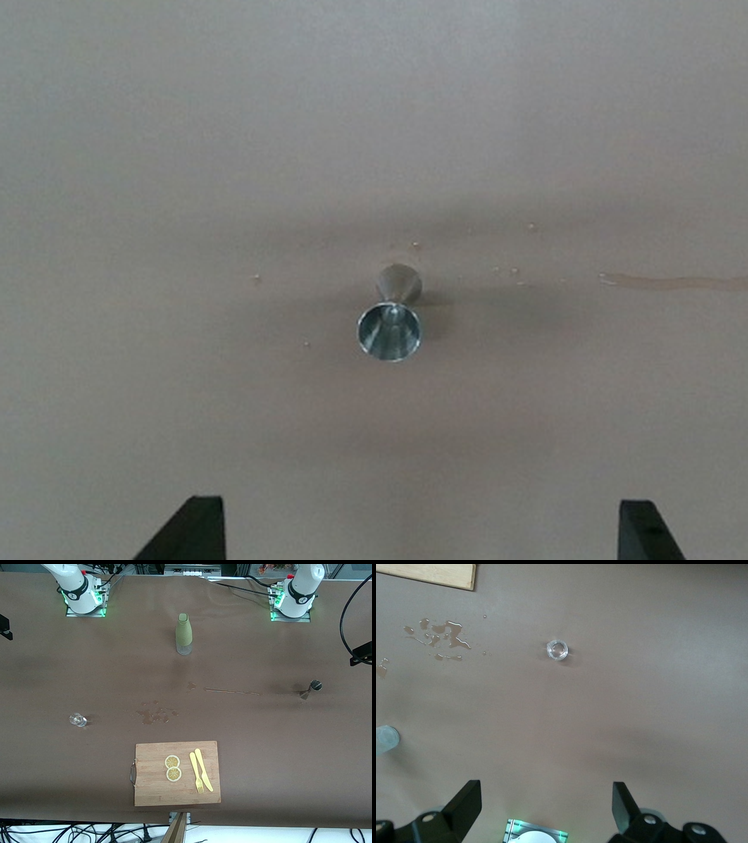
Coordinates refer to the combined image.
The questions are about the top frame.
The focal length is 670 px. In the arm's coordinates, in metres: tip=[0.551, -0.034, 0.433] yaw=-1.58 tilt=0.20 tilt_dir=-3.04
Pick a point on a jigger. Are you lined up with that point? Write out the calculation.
Jigger: pixel (391, 321)
Where the gripper would land: (443, 182)
Error right in the picture ≈ -0.041 m
Error up in the picture ≈ -0.085 m
Picture right, in the arm's axes = (cos(yaw), sin(yaw)) = (cos(-1.58), sin(-1.58)) = (-0.009, -1.000)
Picture up, in the arm's axes = (-sin(yaw), cos(yaw)) = (1.000, -0.009)
Move = error right · picture right + error up · picture up = -0.041 · (-0.009, -1.000) + (-0.085) · (1.000, -0.009) = (-0.085, 0.042) m
New position = tip + move = (0.551, -0.034) + (-0.085, 0.042) = (0.466, 0.008) m
Length of the move = √((-0.085)² + 0.042²) = 0.095 m
Lined up (within 0.02 m)? 0.095 ≥ 0.02, so no
